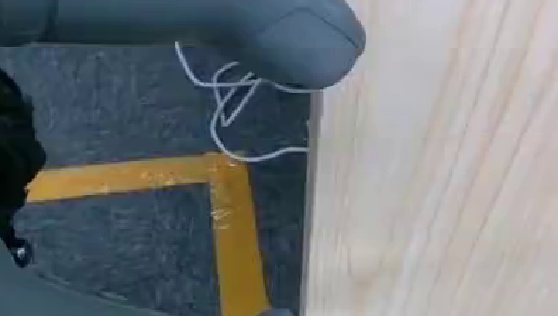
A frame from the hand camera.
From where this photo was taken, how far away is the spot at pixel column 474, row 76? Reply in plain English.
That's 215 mm.
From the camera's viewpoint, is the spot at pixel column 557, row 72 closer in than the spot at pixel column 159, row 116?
Yes.
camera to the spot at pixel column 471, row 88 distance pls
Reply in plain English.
Estimated at 219 mm.
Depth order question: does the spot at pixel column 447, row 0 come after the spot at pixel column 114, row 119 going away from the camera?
No.
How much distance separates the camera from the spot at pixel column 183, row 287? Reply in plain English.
The camera is 875 mm from the spot at pixel column 183, row 287.
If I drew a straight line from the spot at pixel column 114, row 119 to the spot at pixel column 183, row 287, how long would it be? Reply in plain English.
About 359 mm, straight-line.
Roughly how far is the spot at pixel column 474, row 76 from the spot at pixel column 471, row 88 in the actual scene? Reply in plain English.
Around 5 mm.
